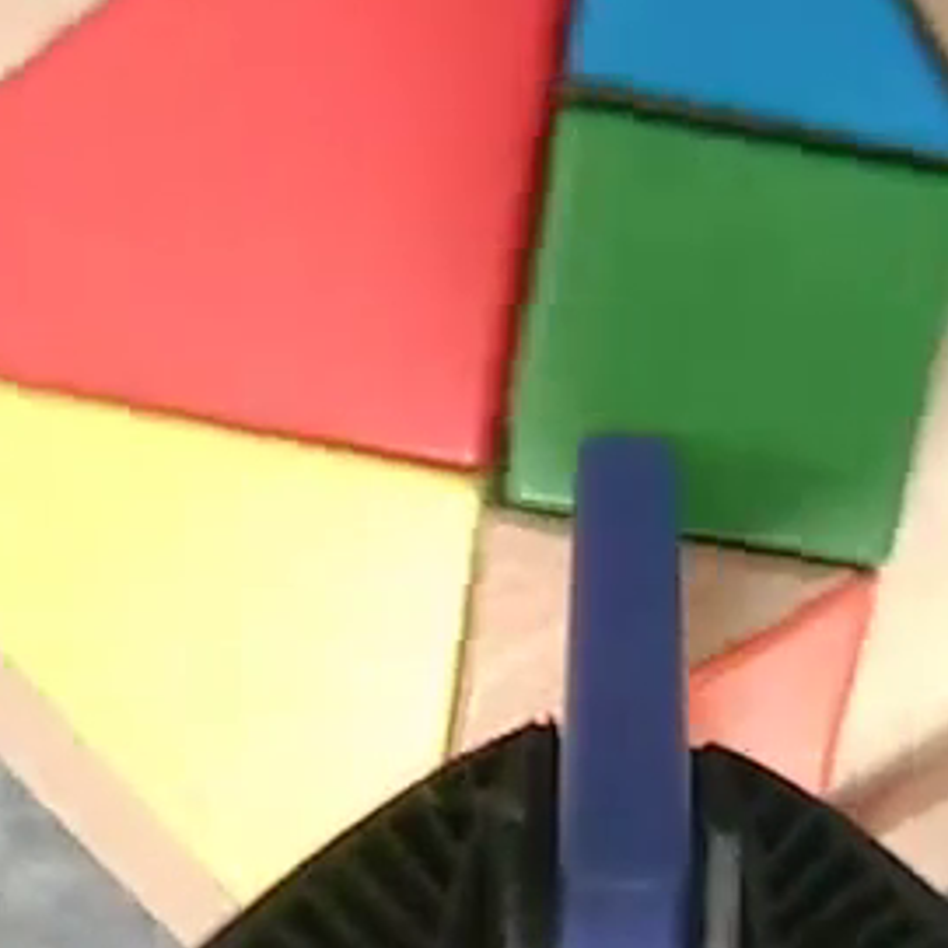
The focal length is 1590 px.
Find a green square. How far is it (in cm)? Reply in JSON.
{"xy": [739, 299], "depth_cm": 14.4}
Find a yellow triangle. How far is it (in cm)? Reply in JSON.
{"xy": [236, 606], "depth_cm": 16.2}
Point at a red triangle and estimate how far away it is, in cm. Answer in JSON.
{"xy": [243, 211], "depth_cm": 14.6}
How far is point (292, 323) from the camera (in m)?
0.15
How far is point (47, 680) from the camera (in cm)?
16.9
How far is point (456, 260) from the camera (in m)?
0.15
